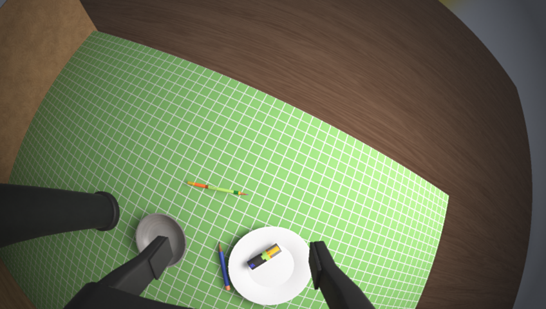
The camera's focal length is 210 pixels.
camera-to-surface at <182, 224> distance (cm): 39.3
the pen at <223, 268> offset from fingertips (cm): left 7.4, then down 20.6, then forward 21.2
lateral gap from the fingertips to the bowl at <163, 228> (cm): left 20.0
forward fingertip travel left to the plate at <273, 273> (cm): 22.5
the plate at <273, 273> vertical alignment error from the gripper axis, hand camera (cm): down 22.7
